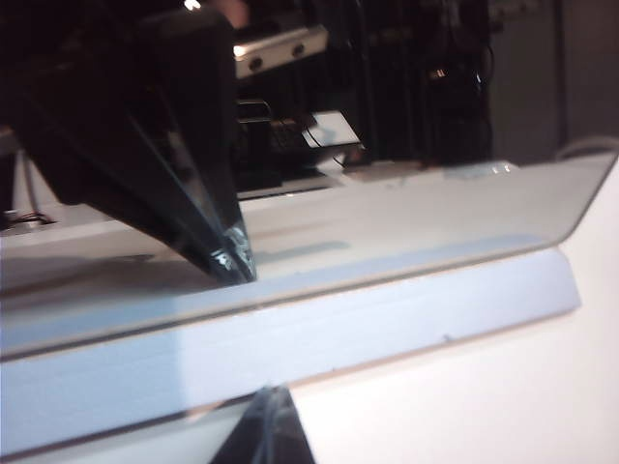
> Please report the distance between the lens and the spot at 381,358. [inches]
Around 4.7 inches
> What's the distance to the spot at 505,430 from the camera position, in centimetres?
Around 12.2 centimetres
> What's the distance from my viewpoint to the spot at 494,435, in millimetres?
Around 121 millimetres
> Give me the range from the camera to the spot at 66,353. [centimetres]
Around 10.3 centimetres
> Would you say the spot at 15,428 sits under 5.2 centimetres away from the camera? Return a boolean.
False
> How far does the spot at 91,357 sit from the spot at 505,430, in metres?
Around 0.110 metres
